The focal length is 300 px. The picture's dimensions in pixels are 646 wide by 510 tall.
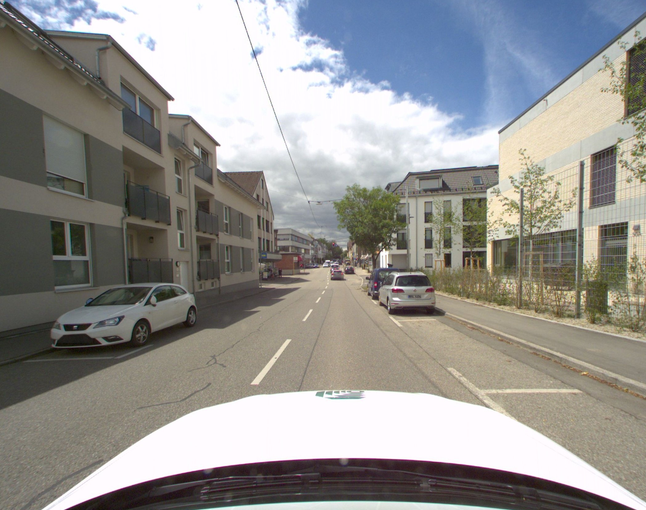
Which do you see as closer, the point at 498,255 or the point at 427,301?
the point at 427,301

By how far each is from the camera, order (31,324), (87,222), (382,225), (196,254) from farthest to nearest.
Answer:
(382,225) > (196,254) > (87,222) > (31,324)

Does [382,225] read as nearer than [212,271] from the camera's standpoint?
No

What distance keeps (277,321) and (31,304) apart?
6506 millimetres

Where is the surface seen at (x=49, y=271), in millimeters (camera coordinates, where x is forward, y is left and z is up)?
(8817, 7727, -481)

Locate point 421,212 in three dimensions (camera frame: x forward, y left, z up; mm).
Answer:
(34243, -11381, 4706)

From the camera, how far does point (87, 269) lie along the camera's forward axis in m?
10.4

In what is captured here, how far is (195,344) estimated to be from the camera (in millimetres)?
6760

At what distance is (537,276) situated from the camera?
8.88 m

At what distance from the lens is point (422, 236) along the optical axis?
3419cm

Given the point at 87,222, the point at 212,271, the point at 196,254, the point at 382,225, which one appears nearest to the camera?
the point at 87,222

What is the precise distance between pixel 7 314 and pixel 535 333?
1264cm

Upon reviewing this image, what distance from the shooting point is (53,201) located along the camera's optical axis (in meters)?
9.14

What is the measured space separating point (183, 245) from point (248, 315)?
25.1 ft

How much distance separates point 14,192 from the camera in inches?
319

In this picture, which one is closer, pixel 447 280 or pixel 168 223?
pixel 168 223

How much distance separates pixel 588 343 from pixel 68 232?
13.9 metres

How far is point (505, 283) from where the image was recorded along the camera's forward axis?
35.1ft

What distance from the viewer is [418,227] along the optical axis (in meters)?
34.3

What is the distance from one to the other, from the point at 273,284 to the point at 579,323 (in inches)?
1200

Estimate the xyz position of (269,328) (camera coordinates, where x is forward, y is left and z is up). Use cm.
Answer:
(845, 152, -208)

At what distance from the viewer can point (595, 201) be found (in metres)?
14.6

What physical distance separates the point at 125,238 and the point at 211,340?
7426 mm
